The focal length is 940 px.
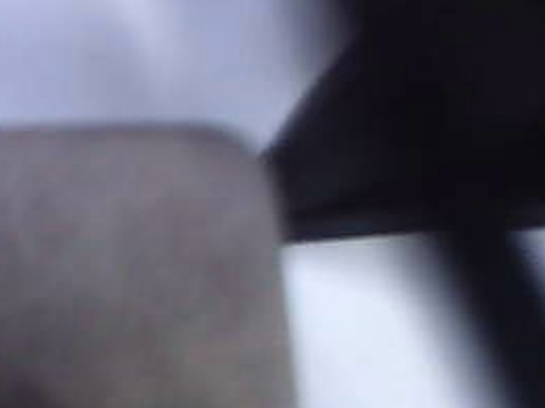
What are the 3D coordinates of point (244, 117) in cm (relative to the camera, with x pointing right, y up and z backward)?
(-0.4, 1.4, -15.3)

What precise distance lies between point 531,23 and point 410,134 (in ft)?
0.070

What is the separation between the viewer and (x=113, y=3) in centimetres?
14.6

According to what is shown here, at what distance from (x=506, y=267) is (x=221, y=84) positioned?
0.062 meters

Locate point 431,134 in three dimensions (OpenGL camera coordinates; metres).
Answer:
(0.019, 0.008, -0.114)

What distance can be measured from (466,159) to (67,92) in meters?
0.063

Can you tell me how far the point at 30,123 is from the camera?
5.53 inches

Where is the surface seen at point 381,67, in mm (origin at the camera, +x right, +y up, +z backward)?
(13, 16, -114)

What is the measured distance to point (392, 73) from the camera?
11.4 centimetres

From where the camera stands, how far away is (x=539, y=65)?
102mm

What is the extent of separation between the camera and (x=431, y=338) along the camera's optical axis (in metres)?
0.164

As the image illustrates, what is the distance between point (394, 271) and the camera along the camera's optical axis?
6.37 inches

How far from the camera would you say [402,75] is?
11.3 cm

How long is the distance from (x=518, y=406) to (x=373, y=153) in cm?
7.4

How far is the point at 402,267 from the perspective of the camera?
6.39 inches

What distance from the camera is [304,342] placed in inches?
6.10

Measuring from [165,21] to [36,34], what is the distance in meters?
0.019
